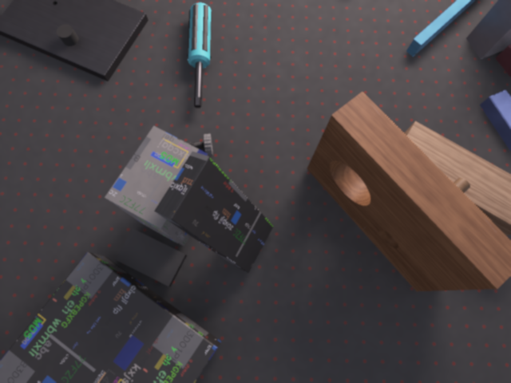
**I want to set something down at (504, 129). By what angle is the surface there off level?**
~90°.

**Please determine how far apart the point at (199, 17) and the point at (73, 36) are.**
~14.5 cm.

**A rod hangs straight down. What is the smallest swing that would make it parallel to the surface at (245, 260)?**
~28°.

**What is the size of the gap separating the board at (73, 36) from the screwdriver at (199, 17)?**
~5.2 cm.

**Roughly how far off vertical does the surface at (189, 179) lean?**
~63°.

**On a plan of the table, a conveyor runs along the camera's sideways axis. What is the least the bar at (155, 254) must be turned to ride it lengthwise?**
~25°.

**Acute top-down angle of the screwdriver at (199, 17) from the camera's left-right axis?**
~89°.

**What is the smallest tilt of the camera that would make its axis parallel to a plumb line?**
~16°.

